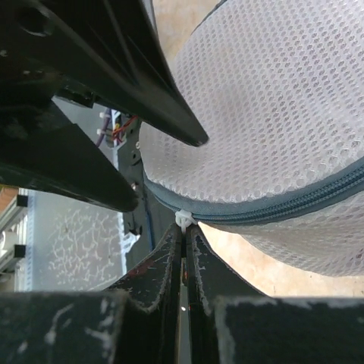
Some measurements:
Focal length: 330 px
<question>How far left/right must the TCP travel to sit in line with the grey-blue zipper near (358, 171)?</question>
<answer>Probably 55 mm to the right.</answer>
